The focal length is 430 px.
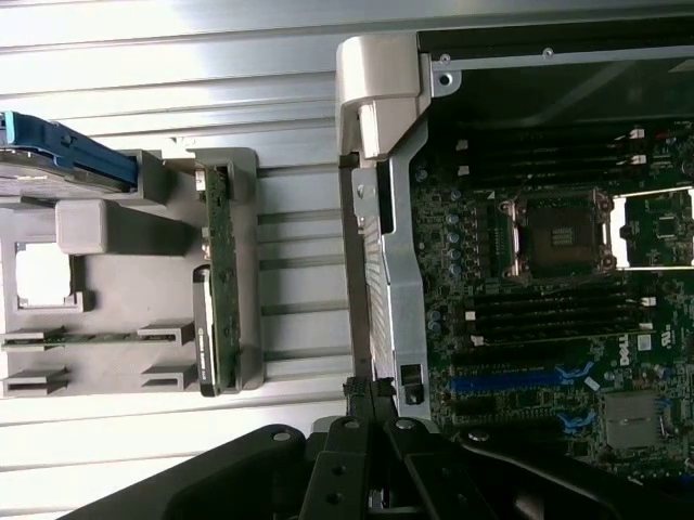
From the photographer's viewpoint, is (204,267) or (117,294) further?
(117,294)

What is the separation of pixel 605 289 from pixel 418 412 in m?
0.24

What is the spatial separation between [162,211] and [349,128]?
0.653ft

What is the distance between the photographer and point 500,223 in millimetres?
352

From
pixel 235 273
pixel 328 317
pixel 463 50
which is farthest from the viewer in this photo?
pixel 328 317

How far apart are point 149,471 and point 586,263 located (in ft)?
1.37

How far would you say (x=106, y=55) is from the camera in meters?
0.37

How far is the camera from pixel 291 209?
0.37m

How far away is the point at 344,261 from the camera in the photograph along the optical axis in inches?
14.57

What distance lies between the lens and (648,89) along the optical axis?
0.28m

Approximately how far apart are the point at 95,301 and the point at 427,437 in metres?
0.35

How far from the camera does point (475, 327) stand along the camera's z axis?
34.5cm

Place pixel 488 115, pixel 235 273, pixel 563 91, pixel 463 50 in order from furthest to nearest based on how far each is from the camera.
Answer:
pixel 235 273, pixel 488 115, pixel 563 91, pixel 463 50

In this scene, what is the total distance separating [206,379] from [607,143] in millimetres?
364

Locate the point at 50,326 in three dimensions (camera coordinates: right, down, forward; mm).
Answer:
(-251, 52, 359)

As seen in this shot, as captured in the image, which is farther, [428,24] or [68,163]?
[428,24]

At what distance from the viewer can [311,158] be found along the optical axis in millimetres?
368

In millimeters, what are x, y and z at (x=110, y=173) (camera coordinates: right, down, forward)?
(-161, -63, 289)

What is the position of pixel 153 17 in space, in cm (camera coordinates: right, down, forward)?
(-16.6, -21.4, 36.5)

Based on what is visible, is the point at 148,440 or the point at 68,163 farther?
the point at 148,440

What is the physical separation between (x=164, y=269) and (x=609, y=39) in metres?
0.34

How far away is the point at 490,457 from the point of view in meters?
0.10

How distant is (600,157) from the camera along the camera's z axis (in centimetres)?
35.0
